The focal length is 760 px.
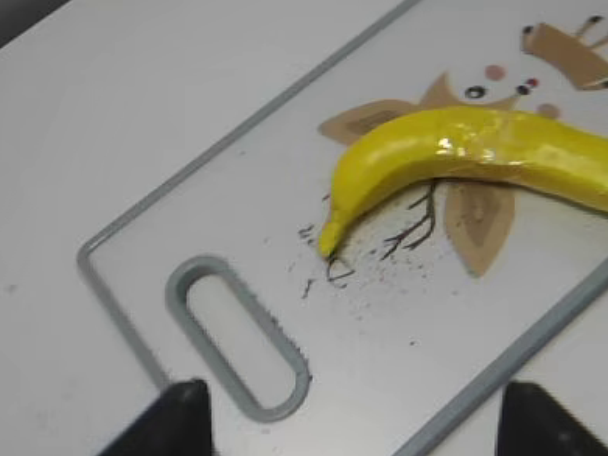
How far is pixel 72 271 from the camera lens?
0.462 meters

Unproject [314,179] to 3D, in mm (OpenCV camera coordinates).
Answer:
(6, -28, 445)

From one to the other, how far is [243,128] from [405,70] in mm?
106

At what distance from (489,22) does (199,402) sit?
412 millimetres

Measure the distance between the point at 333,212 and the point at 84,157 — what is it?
187 mm

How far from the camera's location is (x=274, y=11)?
526mm

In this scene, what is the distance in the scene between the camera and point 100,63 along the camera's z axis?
0.546 meters

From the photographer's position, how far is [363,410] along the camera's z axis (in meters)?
0.369

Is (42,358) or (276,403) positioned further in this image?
(42,358)

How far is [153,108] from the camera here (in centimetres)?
51.1

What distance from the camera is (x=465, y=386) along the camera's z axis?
14.20 inches

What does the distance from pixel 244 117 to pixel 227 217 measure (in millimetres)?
74

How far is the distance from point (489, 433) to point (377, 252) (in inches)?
4.33

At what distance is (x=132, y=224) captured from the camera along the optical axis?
46.5 centimetres

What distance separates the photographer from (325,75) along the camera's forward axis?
48.2cm

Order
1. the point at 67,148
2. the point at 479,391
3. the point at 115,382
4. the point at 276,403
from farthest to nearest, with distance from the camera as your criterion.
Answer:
the point at 67,148
the point at 115,382
the point at 276,403
the point at 479,391

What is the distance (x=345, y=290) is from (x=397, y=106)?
12.3cm

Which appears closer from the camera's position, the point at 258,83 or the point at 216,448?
the point at 216,448

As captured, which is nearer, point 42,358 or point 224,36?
point 42,358

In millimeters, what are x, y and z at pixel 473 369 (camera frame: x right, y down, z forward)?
(82, 68, 364)

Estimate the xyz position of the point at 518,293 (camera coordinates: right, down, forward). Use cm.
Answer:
(10.7, 3.3, 37.8)

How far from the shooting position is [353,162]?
0.408m

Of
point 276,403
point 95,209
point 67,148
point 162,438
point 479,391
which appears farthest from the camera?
point 67,148
